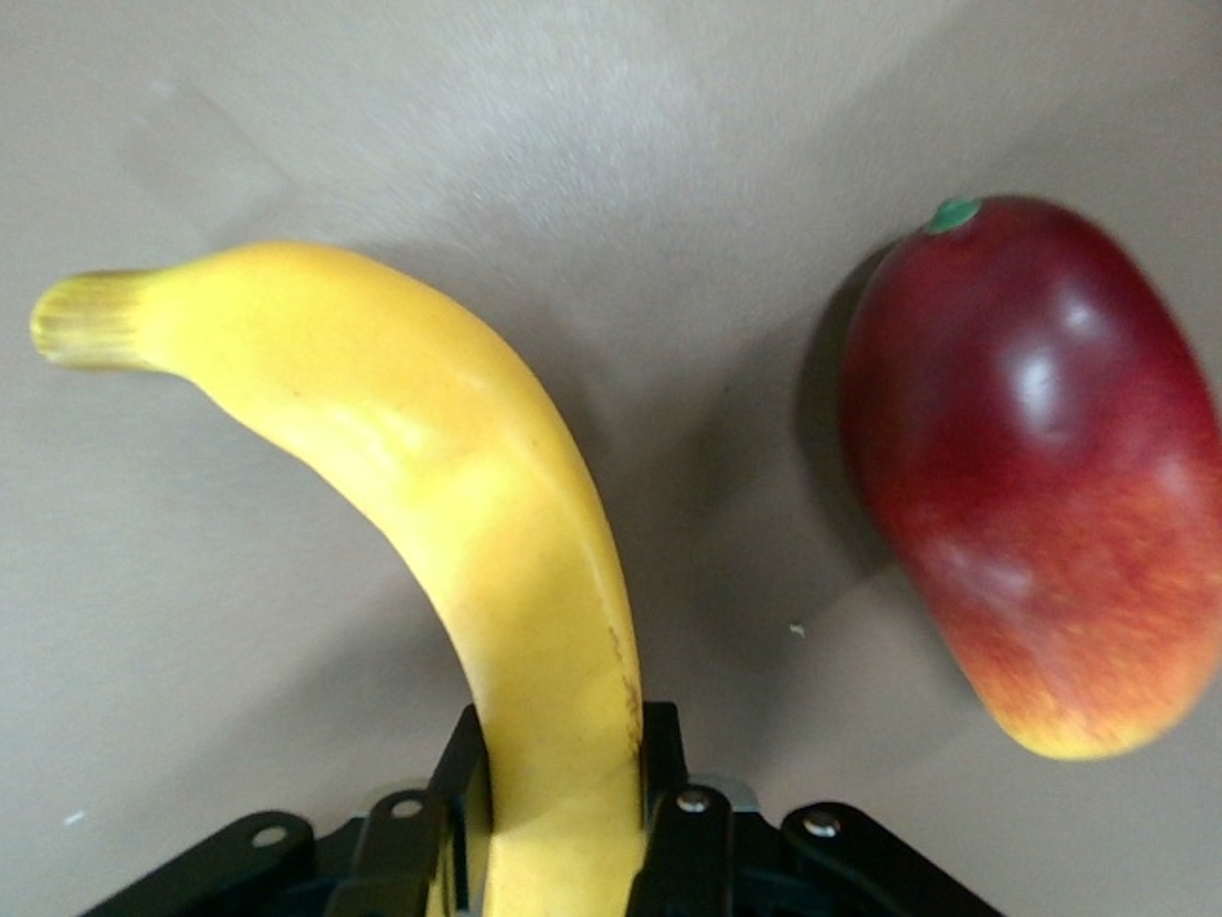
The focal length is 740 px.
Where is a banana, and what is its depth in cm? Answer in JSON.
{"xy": [346, 362], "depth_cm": 12.1}
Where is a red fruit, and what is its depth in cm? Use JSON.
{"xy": [1033, 449], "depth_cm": 12.0}
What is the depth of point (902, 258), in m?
0.14
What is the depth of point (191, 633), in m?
0.17
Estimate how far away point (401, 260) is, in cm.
15.4
